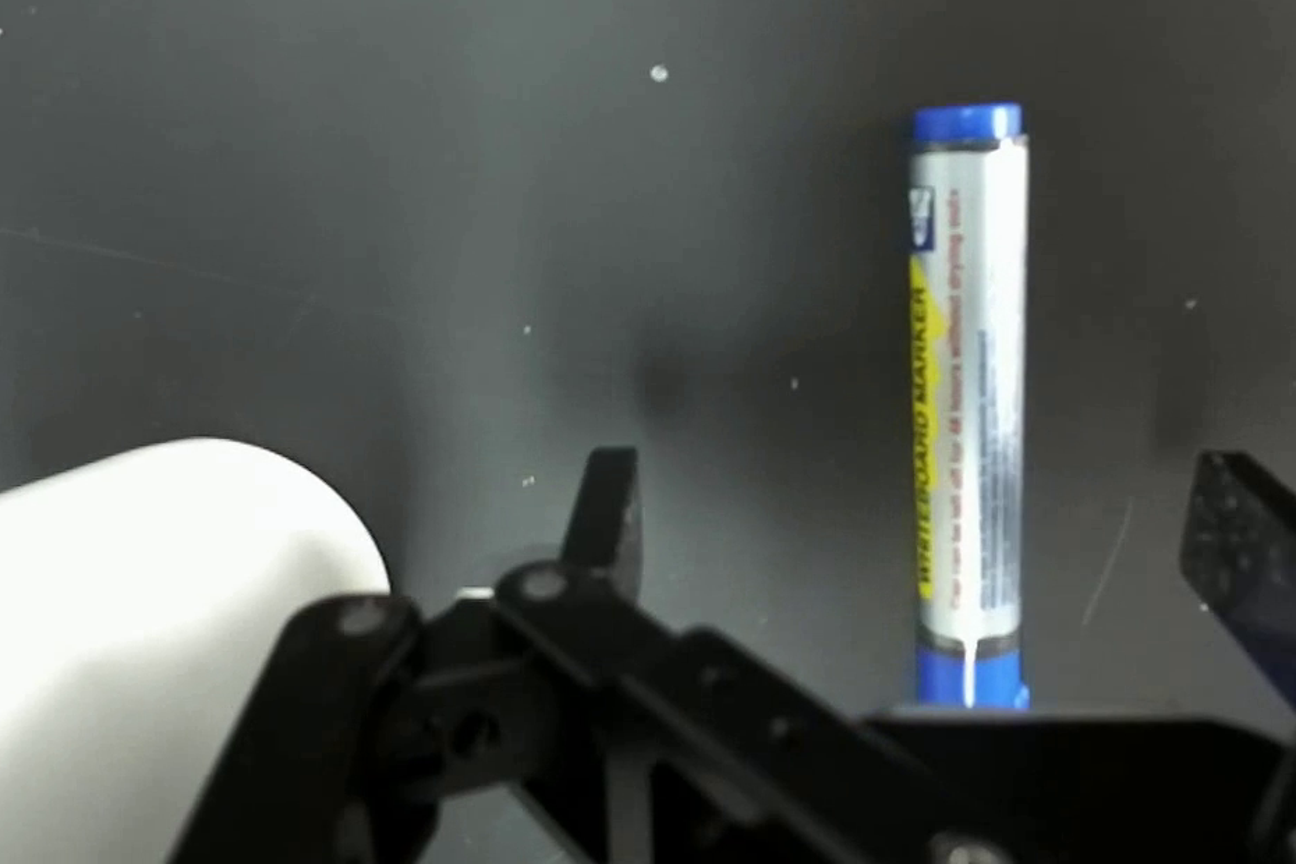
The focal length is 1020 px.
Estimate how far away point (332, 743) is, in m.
0.09
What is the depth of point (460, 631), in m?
0.12
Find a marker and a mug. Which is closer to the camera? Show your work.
Marker: at (970, 389), depth ~ 16.7 cm
Mug: at (112, 657), depth ~ 12.9 cm
Compare the depths: 12.9 < 16.7
Closer: mug
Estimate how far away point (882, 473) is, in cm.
18.9
